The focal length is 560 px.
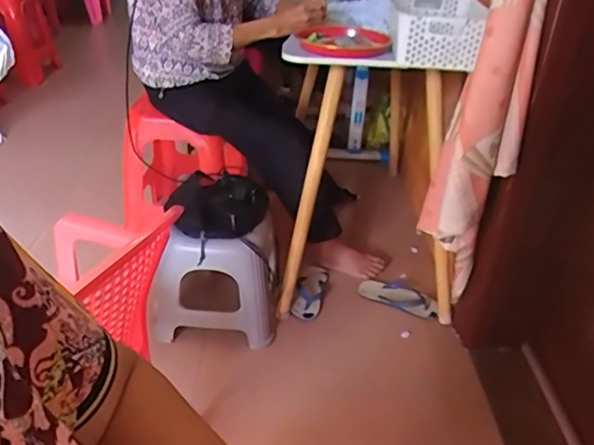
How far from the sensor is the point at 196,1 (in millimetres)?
1339

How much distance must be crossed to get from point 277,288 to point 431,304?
45.3 cm

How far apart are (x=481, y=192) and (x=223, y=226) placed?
1.974 ft

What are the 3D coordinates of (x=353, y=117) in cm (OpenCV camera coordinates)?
(23.7, -44.0, 234.0)

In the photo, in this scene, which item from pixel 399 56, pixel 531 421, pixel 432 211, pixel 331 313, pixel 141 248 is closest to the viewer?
pixel 141 248

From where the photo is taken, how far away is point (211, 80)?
151.4 cm

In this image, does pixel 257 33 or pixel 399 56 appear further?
pixel 257 33

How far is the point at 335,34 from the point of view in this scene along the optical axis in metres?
1.340

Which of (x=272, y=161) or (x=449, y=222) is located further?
(x=272, y=161)

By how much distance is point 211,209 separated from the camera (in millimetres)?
1388

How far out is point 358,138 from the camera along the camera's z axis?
7.817ft

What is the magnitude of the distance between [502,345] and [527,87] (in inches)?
30.05

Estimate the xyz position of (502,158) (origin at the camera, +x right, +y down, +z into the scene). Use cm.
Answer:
(42.7, -13.4, 116.5)

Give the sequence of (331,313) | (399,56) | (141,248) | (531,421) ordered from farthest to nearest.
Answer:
(331,313), (531,421), (399,56), (141,248)

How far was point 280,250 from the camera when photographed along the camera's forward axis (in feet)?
5.179

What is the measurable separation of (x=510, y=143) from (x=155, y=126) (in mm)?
933

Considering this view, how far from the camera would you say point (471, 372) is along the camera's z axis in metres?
1.496

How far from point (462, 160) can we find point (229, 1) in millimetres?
740

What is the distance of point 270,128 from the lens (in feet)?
5.000

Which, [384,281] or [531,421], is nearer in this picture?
[531,421]

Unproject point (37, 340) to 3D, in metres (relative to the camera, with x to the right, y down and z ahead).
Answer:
(-0.114, 0.052, 0.246)

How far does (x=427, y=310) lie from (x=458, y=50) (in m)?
0.763

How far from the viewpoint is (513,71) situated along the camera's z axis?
1.020m
